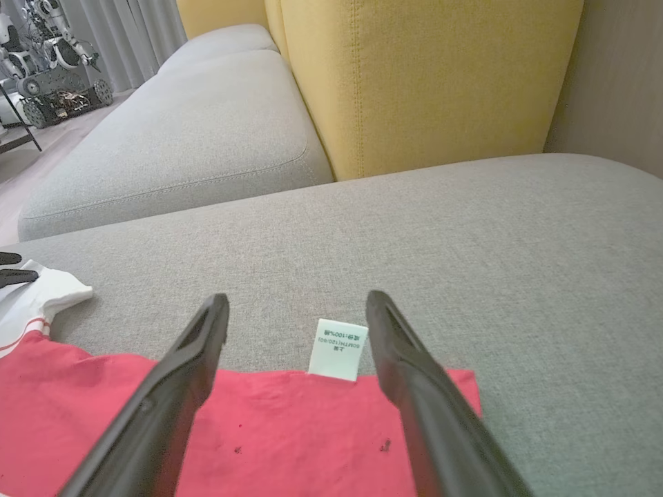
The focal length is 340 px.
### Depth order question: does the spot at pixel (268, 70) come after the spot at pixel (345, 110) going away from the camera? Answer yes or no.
Yes

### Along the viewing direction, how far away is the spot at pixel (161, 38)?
2991 millimetres

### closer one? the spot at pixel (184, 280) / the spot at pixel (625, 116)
The spot at pixel (184, 280)

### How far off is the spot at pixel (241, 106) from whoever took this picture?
706 millimetres

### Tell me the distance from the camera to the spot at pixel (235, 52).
1382 millimetres

